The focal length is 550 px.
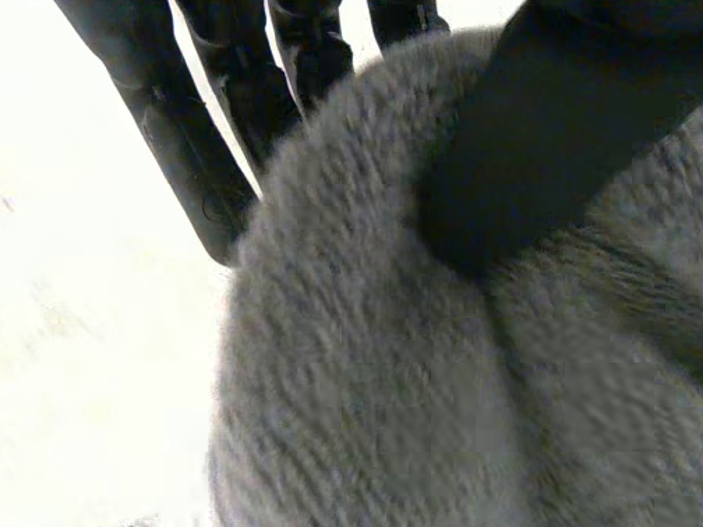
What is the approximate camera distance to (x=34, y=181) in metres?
0.533

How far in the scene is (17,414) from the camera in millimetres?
530

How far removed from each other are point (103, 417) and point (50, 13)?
0.393m

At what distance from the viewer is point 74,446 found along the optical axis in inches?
21.43

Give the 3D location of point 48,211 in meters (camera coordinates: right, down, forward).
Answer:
(-0.287, -0.050, 0.536)

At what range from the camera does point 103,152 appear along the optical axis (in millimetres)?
550

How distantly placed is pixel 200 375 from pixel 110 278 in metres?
0.132

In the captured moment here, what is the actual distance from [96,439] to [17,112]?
32.1 centimetres

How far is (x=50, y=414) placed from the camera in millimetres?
538

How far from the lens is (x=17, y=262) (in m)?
0.529

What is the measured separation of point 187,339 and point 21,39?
325mm

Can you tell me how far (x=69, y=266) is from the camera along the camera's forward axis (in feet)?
1.777

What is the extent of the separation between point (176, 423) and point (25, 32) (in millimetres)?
404

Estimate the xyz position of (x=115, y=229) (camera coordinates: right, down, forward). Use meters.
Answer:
(-0.232, -0.034, 0.553)

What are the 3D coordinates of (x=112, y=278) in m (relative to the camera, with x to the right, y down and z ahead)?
(-0.234, 0.014, 0.553)

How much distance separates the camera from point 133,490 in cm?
55.9

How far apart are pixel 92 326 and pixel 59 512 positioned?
0.178 m

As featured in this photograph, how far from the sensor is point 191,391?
0.576 m
